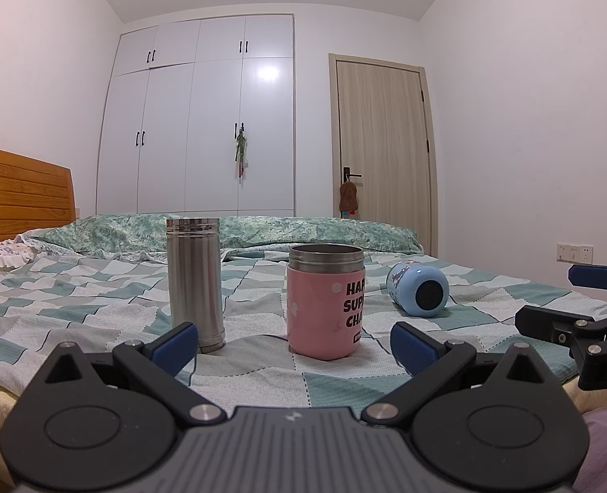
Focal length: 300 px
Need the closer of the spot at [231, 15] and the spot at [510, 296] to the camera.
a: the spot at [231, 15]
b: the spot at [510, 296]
b
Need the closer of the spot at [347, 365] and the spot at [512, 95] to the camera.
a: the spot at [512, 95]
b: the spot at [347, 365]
b
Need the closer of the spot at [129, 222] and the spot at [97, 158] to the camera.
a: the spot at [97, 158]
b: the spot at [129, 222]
b
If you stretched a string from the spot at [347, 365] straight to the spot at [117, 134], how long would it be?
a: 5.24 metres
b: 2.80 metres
b
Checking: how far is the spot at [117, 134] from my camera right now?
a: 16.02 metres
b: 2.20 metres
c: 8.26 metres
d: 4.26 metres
b
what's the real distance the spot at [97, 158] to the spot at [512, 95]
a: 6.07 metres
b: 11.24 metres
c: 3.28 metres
c
